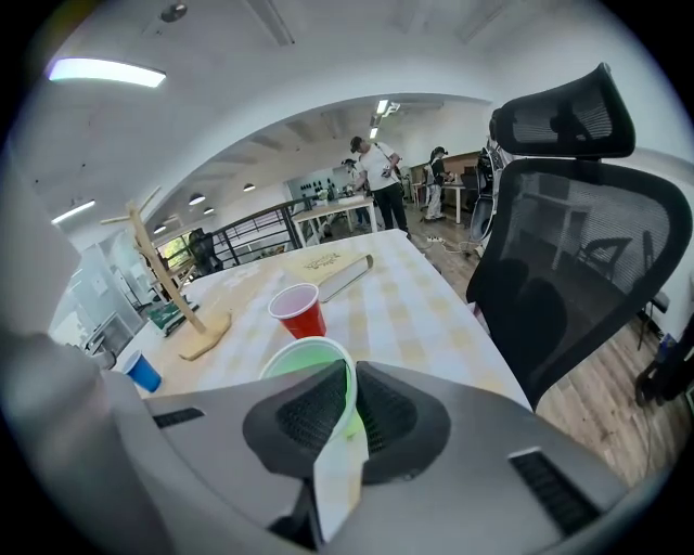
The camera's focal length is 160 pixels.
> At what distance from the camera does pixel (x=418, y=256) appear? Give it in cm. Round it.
40 centimetres
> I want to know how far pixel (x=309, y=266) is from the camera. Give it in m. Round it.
0.38 metres
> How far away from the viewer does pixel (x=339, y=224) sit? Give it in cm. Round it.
449 centimetres
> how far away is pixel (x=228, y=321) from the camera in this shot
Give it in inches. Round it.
13 inches
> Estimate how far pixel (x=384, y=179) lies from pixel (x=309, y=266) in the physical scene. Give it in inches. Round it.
89 inches
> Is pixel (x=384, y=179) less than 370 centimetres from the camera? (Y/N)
Y
